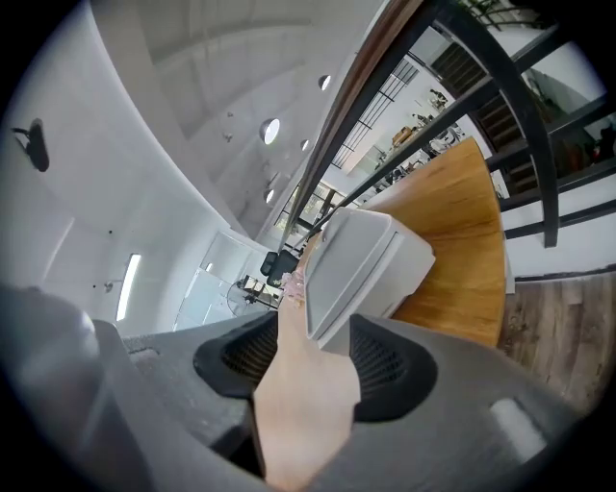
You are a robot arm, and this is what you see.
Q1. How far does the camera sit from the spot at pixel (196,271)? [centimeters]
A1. 280.5 cm

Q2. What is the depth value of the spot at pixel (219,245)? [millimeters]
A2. 3133 mm

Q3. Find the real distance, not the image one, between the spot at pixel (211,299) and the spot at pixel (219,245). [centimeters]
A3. 125.2 cm

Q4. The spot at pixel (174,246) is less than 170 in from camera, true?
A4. Yes

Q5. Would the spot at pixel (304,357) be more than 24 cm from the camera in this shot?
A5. Yes

